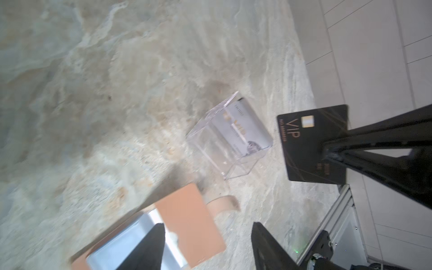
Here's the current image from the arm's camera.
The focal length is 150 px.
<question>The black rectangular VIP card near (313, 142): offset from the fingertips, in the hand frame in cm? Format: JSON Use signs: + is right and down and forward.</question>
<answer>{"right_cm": 10.9, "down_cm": -1.6, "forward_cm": 7.8}</answer>
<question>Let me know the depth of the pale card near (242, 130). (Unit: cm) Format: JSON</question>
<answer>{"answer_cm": 24.8}</answer>
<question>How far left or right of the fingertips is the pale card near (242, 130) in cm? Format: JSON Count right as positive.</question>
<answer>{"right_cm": 5.5}</answer>
